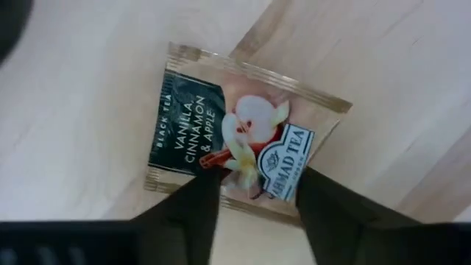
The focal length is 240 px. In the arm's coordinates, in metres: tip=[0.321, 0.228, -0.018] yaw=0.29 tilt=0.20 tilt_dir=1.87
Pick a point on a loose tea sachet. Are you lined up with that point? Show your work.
Loose tea sachet: pixel (243, 132)
Where the gripper would land: (259, 176)
Offset right in the picture ≈ -0.008 m
Offset up in the picture ≈ 0.024 m
Picture right, in the arm's axes = (cos(yaw), sin(yaw)) = (cos(0.29), sin(0.29)) = (0.958, 0.286)
Picture up, in the arm's axes = (-sin(yaw), cos(yaw)) = (-0.286, 0.958)
Move = offset right × picture right + offset up × picture up = -0.008 × (0.958, 0.286) + 0.024 × (-0.286, 0.958) = (-0.015, 0.021) m
Target = tip + move = (0.321, 0.228) + (-0.015, 0.021) = (0.306, 0.249) m
Length of the move = √((-0.015)² + 0.021²) = 0.026 m
Lined up (within 0.02 m)? 0.026 ≥ 0.02, so no
